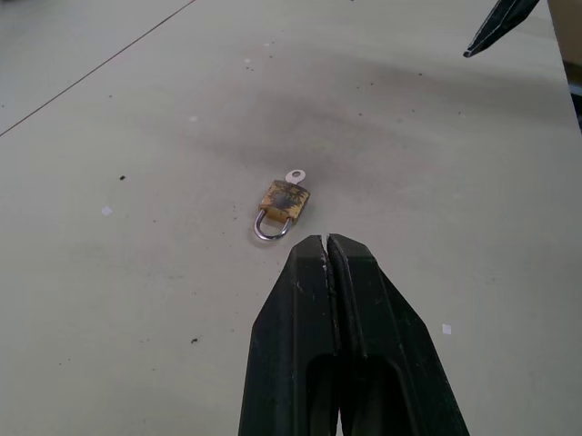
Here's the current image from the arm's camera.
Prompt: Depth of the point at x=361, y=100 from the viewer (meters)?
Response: 0.280 meters

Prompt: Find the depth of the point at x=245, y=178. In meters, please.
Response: 0.217 meters

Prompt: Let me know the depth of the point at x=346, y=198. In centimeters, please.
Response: 21.6 centimeters

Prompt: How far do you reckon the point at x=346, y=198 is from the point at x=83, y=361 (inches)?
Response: 6.1 inches

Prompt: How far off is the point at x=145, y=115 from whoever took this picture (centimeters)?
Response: 24.3 centimeters

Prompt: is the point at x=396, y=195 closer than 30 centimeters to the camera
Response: Yes

